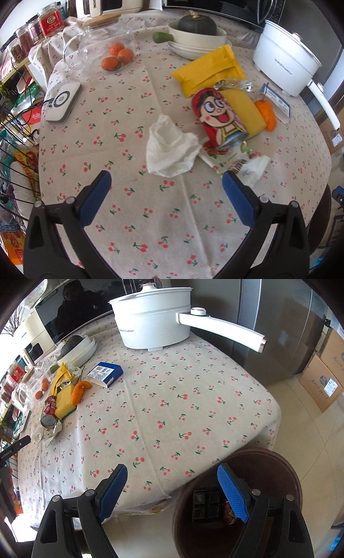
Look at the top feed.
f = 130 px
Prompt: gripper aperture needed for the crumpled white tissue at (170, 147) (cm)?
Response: ~6.1cm.

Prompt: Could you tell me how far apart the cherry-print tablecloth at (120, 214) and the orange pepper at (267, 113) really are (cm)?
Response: ~27.1cm.

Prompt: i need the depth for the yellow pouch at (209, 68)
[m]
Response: ~0.195m.

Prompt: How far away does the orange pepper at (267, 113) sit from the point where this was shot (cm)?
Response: ~17.8cm.

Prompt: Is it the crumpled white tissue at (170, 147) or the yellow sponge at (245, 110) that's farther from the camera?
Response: The yellow sponge.

